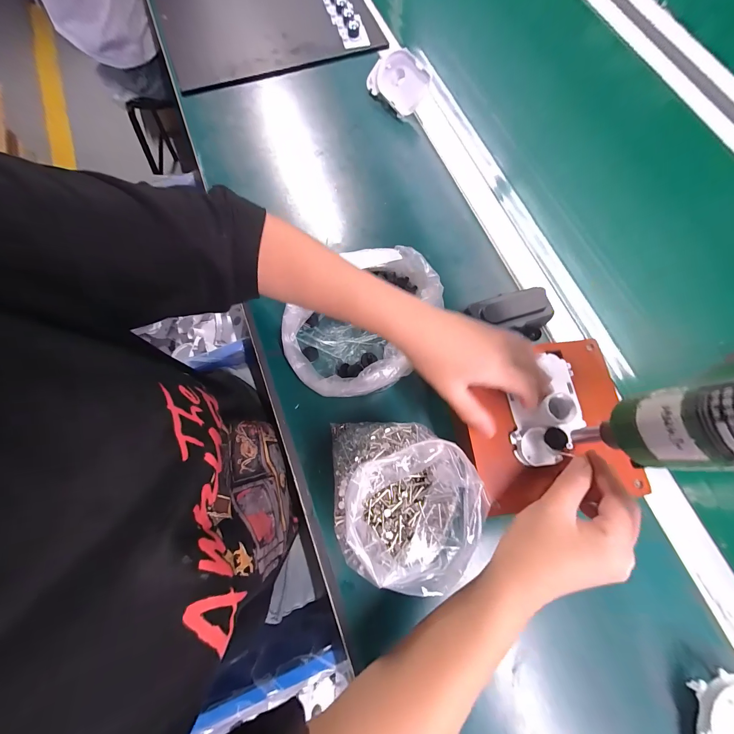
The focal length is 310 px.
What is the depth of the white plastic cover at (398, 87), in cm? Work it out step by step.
Endpoints: (377, 60), (423, 99)
Physical size: about 9.7 cm
Apparent size = sqrt((423 - 377)^2 + (99 - 60)^2) = 60 px
Distance from the camera = focal length * physical size / apparent size = 310 * 9.7 / 60 = 50.1 cm
